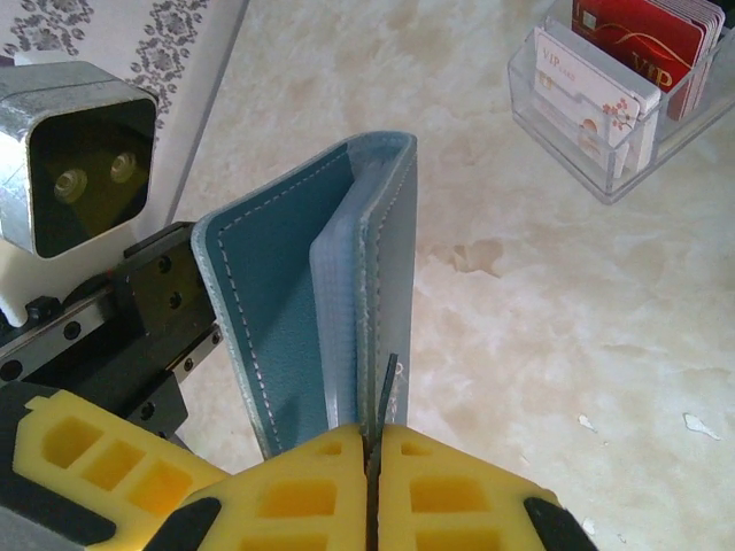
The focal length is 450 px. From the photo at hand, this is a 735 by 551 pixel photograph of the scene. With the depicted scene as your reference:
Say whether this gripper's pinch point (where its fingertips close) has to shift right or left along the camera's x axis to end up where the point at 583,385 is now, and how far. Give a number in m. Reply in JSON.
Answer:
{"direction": "right", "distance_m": 0.125}

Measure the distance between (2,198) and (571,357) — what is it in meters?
0.273

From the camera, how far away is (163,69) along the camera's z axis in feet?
2.246

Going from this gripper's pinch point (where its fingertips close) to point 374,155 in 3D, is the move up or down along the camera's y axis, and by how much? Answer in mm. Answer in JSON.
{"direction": "up", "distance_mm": 69}

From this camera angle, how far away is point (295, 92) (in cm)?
53.9

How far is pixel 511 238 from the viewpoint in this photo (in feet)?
1.027

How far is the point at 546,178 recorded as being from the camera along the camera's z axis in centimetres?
30.7

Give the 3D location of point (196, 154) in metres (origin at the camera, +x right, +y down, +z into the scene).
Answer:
(-0.257, -0.190, 0.677)

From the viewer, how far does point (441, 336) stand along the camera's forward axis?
1.084ft

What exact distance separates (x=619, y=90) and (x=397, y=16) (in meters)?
0.291

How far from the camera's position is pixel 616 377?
25.2 cm

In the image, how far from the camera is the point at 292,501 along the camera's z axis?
0.070 meters

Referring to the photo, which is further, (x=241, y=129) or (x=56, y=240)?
(x=241, y=129)

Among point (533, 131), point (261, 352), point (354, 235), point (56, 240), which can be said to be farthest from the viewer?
point (533, 131)

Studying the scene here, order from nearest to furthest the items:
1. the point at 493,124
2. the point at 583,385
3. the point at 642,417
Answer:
1. the point at 642,417
2. the point at 583,385
3. the point at 493,124

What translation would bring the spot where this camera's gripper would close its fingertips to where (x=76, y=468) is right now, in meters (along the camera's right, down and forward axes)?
(-0.062, 0.005, 0.001)

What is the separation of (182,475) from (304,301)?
0.157 ft

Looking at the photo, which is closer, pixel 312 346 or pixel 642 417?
pixel 312 346

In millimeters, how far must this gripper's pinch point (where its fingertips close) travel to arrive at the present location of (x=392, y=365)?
20

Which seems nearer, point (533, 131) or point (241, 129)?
point (533, 131)

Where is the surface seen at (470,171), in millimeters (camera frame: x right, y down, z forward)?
(79, -84, 349)

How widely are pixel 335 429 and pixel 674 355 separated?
0.225 metres

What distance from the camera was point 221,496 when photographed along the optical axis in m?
0.064

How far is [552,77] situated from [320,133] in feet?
0.873

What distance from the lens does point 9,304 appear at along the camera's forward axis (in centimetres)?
13.0

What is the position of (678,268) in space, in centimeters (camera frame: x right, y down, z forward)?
(17.0, -0.7, 24.5)
